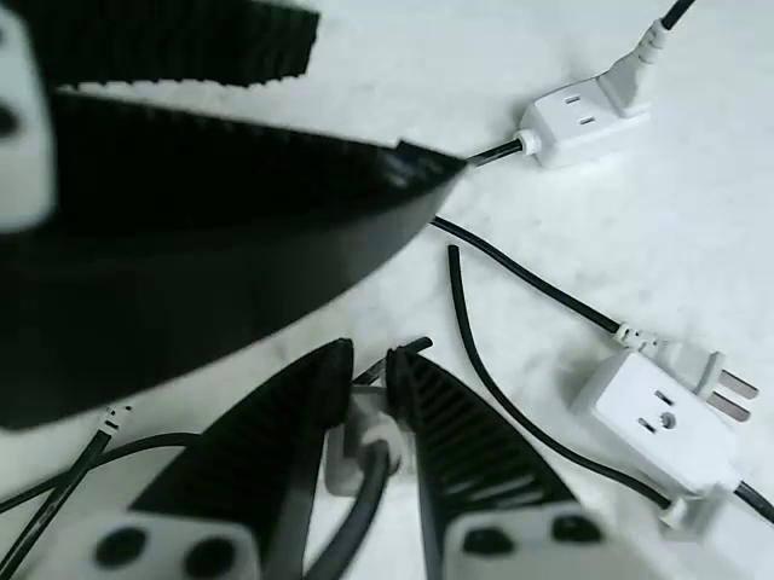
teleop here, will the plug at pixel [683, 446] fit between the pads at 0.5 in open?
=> no
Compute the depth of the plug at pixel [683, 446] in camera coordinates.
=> The distance from the camera to the plug at pixel [683, 446] is 7.2 in.
